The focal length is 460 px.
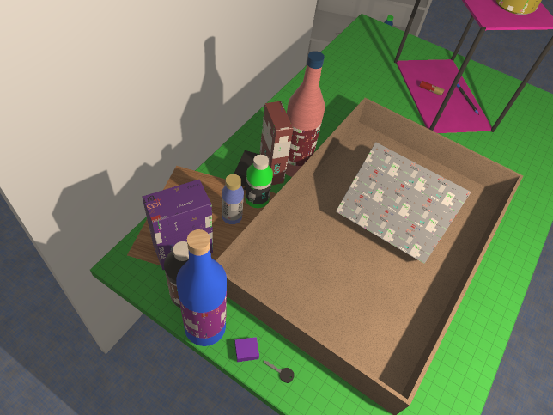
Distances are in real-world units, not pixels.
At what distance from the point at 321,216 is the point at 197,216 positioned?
312 mm

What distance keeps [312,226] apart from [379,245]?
145mm

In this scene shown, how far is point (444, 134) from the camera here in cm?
120.2

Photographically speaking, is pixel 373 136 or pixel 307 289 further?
pixel 373 136

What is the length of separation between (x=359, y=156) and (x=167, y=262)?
56.7 centimetres

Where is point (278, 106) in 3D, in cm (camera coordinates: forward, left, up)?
(94.7, -0.4, 20.7)

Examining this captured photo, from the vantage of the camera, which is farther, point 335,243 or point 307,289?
point 335,243

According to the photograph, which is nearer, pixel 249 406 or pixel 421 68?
pixel 421 68

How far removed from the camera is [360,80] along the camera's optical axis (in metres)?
1.302

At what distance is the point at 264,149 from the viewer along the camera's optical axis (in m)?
1.025

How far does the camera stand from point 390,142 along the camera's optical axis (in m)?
1.162

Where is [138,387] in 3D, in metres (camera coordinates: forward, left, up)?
(1.494, 0.459, -0.598)

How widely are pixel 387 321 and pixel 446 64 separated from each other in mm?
857

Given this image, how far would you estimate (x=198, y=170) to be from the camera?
1.052m

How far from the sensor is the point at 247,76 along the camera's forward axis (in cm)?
142.0

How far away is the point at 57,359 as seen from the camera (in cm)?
151.8

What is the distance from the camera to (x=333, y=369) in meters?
0.799

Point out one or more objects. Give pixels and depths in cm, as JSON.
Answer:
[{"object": "bottle", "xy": [232, 199], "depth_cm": 90.3}, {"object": "box", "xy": [177, 216], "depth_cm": 77.5}, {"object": "key", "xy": [283, 373], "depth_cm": 79.5}]
